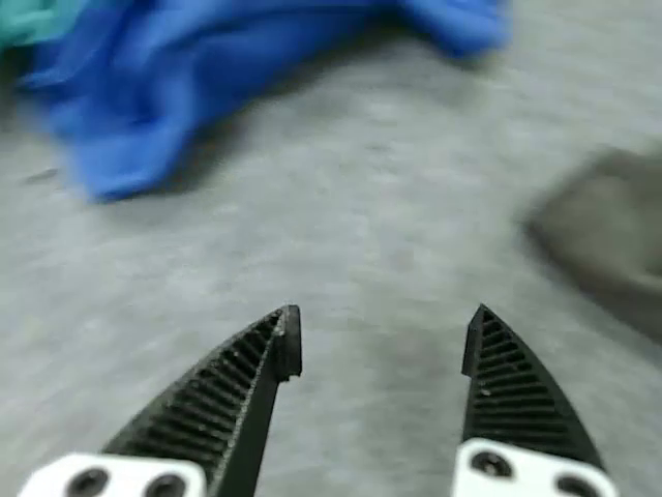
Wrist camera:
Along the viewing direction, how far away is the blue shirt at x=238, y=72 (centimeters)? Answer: 19.6
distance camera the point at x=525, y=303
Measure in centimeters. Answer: 21.9
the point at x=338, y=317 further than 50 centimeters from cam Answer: no
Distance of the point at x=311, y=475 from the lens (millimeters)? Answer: 196
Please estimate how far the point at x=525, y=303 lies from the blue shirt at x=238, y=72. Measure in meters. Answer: 0.165
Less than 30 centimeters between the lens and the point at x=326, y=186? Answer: yes
